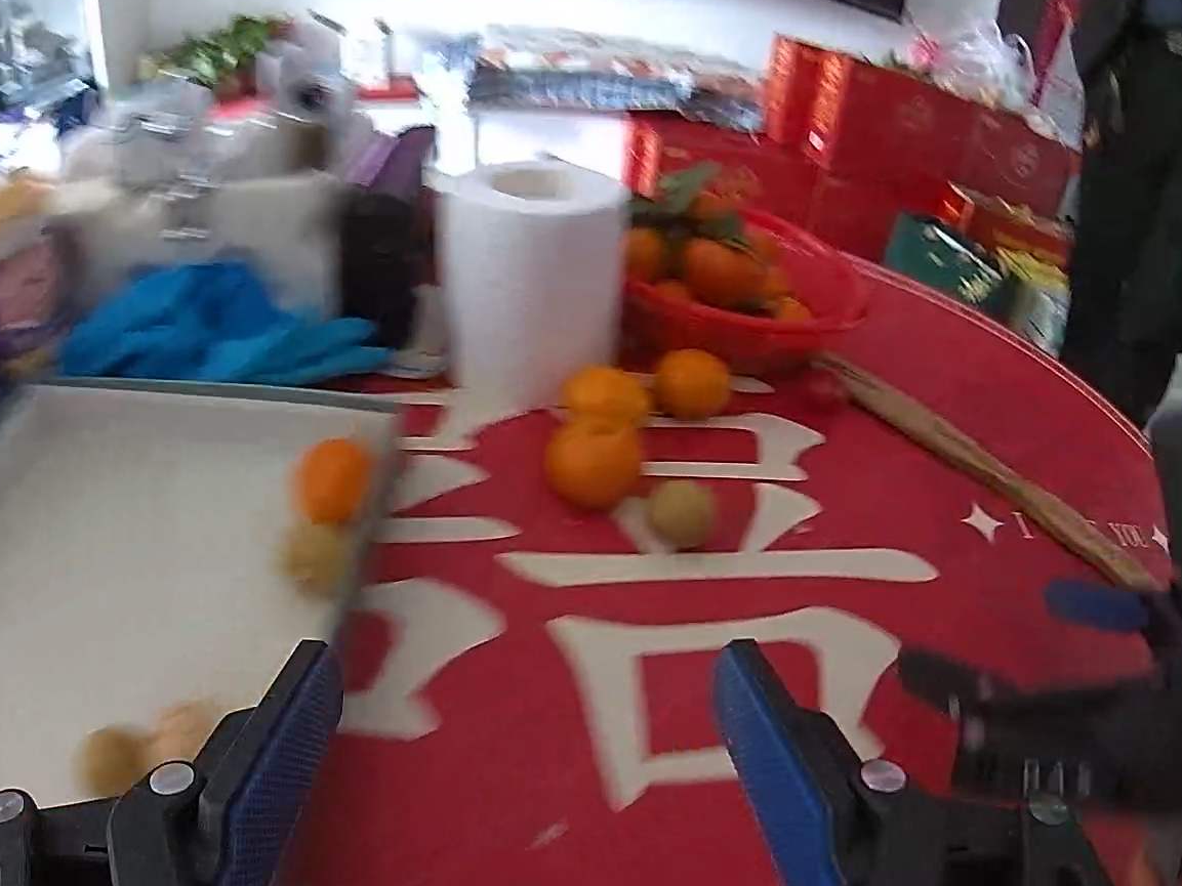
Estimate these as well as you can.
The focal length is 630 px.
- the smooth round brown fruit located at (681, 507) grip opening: 27mm
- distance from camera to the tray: 210mm
